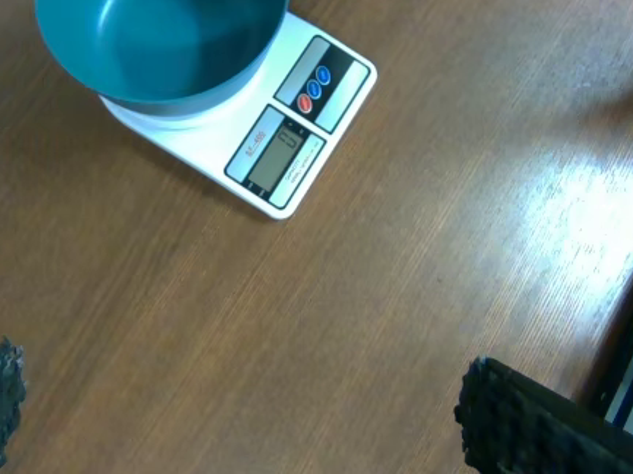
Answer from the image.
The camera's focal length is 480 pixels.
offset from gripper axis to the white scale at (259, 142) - right 0.8 centimetres, then down 4.4 centimetres
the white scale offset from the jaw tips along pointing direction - 28.8 centimetres
